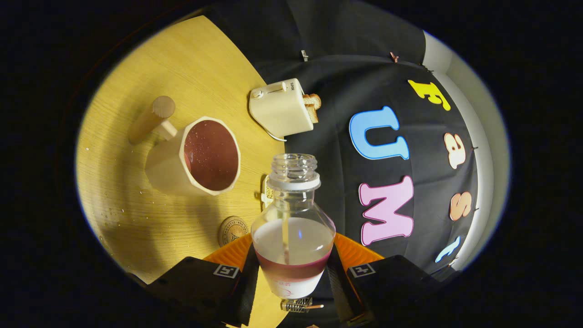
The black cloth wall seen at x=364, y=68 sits 0.71 m from the camera.
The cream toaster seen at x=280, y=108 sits 0.38 m from the camera.
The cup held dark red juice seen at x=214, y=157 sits 0.17 m from the camera.
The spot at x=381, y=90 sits 0.67 m from the camera.
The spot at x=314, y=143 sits 0.72 m from the camera.
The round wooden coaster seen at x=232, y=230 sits 0.25 m from the camera.
